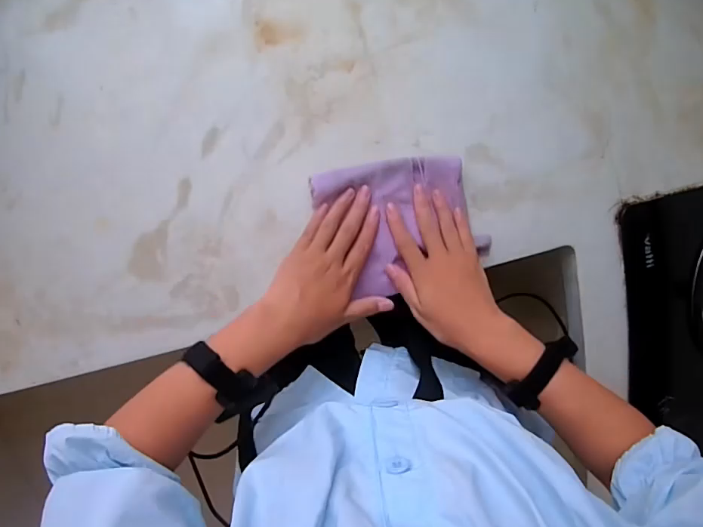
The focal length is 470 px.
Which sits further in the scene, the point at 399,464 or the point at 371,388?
the point at 371,388

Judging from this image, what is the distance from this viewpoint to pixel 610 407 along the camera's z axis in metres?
0.347

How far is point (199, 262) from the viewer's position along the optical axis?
1.547 feet

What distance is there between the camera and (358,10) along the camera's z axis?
1.473 ft

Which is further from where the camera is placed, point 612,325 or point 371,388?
point 612,325

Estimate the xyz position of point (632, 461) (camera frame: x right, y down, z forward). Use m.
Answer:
(0.222, 0.154, 0.294)

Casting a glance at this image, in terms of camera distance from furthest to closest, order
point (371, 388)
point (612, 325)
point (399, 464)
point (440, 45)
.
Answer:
point (612, 325)
point (440, 45)
point (371, 388)
point (399, 464)

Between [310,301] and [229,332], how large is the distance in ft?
0.256

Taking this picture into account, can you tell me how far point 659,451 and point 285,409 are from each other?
1.195 ft

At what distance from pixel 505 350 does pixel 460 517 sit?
21.2cm

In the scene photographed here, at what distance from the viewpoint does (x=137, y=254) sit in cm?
46.5

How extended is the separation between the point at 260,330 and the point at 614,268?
1.397ft

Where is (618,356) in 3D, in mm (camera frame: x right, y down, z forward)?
(349, 118, 526)

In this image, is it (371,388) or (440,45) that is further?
(440,45)

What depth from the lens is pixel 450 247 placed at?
455 mm

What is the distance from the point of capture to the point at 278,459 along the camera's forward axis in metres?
0.297

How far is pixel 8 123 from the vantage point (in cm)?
42.5

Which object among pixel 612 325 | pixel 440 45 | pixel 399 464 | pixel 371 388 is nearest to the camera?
pixel 399 464

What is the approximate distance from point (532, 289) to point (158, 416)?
1.810ft

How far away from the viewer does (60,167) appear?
0.439 meters

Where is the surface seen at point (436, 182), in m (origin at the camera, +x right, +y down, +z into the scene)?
(0.086, -0.084, 0.467)

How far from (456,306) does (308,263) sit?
146mm

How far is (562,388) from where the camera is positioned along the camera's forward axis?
366 mm
